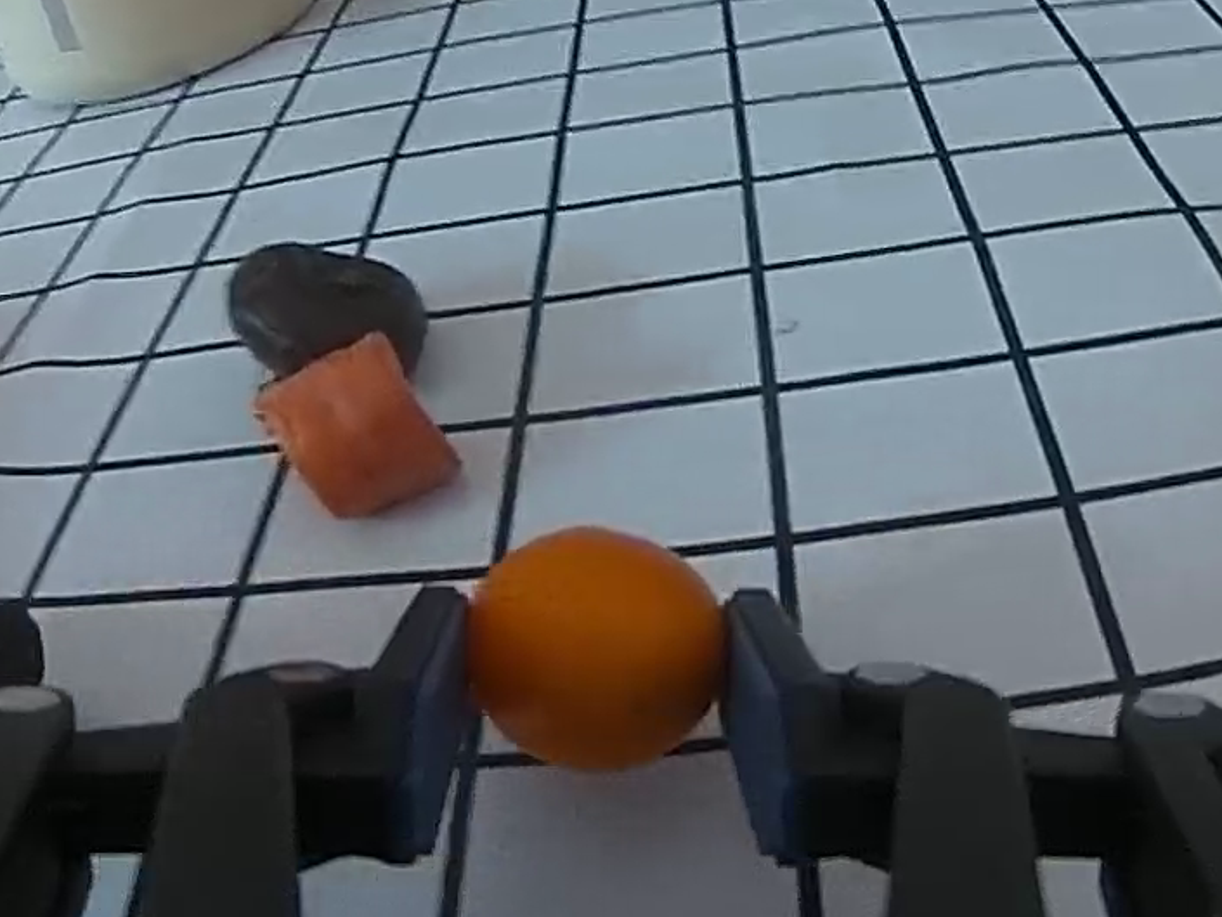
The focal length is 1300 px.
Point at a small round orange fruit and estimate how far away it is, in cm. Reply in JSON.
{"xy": [593, 649], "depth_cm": 13.1}
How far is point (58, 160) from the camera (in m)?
0.407
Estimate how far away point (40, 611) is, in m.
0.220
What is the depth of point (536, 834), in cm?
16.5
